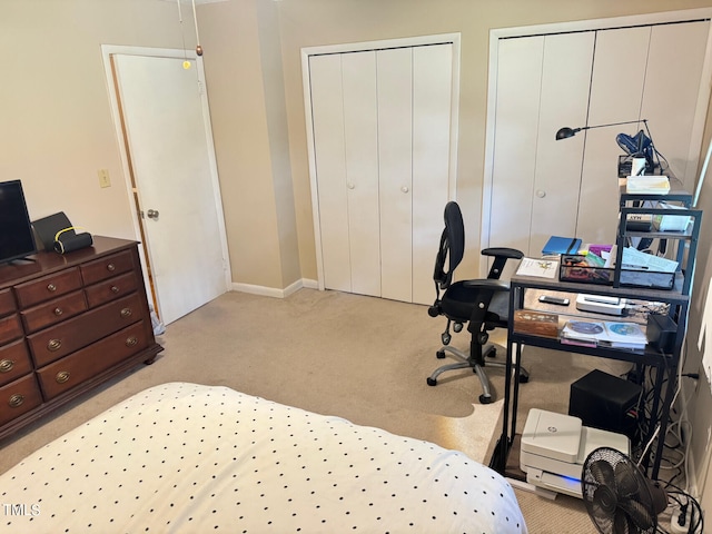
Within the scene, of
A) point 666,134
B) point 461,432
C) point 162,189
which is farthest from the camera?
point 162,189

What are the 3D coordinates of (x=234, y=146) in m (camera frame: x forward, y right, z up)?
(4.00, -1.00, 0.99)

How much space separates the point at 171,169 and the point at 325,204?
1.22 m

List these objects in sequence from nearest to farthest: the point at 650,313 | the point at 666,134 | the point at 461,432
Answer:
the point at 650,313, the point at 461,432, the point at 666,134

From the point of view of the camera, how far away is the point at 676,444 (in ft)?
7.41

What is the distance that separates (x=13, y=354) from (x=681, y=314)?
2.93m

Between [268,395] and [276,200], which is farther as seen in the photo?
[276,200]

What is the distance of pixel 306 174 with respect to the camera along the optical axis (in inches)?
162

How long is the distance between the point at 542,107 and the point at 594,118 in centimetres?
32

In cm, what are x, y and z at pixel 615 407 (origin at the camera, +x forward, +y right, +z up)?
(207, 110, -59)

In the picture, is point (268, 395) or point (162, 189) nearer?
point (268, 395)

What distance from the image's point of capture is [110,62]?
321cm

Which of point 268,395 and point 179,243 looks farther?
point 179,243

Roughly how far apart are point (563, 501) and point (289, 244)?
9.49 ft

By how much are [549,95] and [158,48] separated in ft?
8.91

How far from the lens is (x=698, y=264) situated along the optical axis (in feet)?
7.74

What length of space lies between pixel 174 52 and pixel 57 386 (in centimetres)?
246

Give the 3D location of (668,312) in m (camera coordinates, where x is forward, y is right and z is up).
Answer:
(1.92, 1.23, -0.18)

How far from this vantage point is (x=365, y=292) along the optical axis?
4.19m

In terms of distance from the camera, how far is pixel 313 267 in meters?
4.37

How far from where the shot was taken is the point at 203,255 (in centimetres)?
409

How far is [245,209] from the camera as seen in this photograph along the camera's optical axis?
4137mm

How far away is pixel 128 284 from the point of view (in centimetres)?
300
